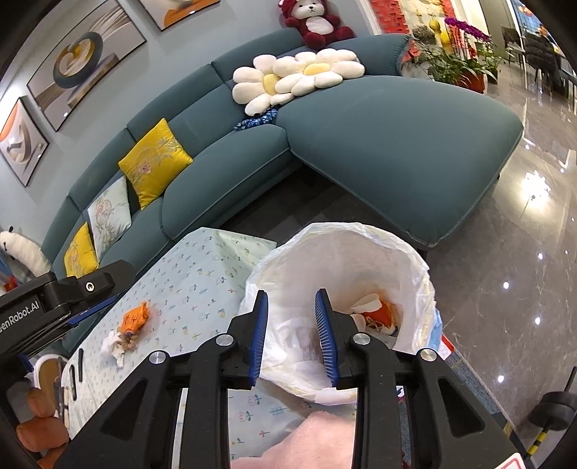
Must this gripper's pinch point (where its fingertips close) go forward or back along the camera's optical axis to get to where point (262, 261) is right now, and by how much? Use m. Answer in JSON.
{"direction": "forward", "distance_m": 0.201}

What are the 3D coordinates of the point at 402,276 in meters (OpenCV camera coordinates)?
(0.165, 0.050, 0.298)

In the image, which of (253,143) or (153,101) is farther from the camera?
(153,101)

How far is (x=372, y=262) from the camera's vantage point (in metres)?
0.359

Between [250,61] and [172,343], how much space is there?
1628 millimetres

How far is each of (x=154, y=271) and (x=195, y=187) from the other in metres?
0.486

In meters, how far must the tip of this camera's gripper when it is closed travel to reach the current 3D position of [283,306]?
0.253

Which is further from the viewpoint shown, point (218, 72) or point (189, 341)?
point (218, 72)

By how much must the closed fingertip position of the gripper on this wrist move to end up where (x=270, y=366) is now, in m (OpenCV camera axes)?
(-0.025, 0.115, 0.116)

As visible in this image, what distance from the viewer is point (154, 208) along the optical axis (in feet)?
3.416

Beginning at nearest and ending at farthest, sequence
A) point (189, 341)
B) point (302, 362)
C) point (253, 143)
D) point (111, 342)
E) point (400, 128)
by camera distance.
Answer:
point (302, 362) → point (189, 341) → point (111, 342) → point (400, 128) → point (253, 143)

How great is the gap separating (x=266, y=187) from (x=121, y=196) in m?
0.925

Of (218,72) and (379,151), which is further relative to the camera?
(218,72)

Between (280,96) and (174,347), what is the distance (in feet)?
4.234

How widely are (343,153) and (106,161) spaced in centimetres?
154.1

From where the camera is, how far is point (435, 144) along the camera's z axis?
1.424 feet

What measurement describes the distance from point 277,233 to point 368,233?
0.796 m

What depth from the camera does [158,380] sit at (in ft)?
0.179

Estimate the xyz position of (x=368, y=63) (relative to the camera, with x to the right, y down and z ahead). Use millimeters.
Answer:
(455, -1039, 930)

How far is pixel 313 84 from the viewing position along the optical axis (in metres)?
0.979

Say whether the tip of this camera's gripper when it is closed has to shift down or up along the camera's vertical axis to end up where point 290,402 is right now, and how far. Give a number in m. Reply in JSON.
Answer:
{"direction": "down", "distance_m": 0.172}

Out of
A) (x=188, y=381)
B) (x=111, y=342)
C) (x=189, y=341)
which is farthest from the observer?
(x=111, y=342)

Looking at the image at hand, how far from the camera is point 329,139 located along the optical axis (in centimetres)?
65.7

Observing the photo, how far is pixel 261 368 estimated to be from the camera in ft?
0.796

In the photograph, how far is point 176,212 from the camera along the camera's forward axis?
90.0cm

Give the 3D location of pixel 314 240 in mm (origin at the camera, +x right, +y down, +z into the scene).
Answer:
(38, -3, 352)

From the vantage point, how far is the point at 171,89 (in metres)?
1.076
